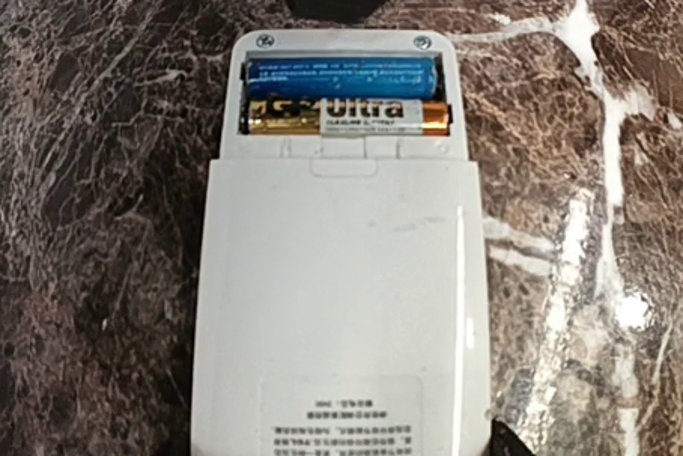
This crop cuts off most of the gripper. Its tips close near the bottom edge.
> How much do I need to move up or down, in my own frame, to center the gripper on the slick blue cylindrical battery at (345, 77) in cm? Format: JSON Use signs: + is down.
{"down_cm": -6.2}
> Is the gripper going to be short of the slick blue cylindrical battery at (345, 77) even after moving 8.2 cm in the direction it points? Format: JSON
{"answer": false}
